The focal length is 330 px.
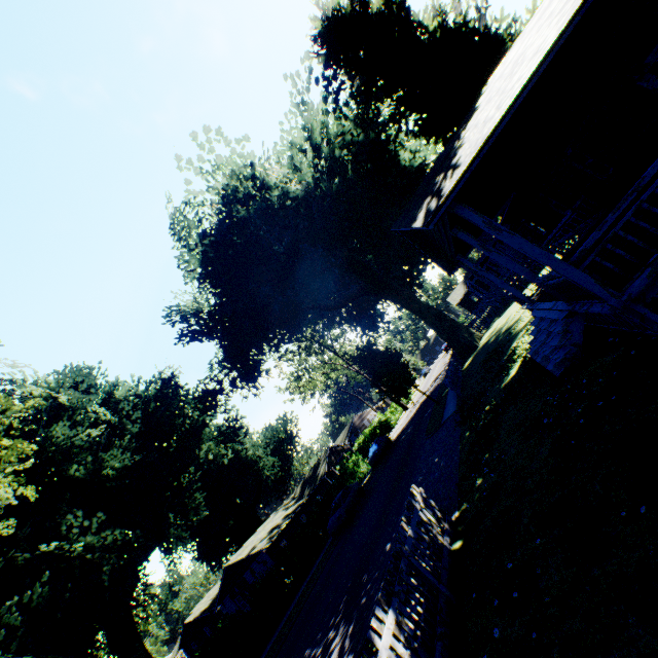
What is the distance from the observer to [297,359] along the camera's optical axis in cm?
6025

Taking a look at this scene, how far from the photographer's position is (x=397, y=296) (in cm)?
3247

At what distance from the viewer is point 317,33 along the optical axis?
66.9 ft

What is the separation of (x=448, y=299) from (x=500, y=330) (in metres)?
44.6

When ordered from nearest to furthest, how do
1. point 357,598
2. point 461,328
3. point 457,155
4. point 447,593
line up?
point 447,593, point 457,155, point 357,598, point 461,328

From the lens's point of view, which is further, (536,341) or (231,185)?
(231,185)

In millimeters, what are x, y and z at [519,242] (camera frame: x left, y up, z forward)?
(-3555, 1619, 6133)

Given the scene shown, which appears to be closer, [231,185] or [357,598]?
[357,598]

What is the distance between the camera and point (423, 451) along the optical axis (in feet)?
57.5

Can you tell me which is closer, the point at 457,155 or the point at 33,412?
the point at 457,155

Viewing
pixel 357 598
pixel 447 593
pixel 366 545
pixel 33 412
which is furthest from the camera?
pixel 33 412

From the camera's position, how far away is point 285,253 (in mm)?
22719

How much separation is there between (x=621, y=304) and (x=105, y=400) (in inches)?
1327

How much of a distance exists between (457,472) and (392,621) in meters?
6.53

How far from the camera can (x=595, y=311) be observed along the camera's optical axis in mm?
6367

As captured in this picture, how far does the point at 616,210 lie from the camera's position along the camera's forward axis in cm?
560

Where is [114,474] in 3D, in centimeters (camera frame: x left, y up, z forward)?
(1561, -1059, 2395)

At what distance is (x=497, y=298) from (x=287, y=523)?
35376 mm

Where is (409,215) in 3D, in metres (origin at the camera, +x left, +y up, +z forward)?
(-2.27, 3.19, 9.23)

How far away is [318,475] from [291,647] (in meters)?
32.6

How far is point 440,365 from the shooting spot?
57938 millimetres

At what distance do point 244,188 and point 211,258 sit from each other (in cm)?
565

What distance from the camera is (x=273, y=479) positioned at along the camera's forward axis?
51906mm
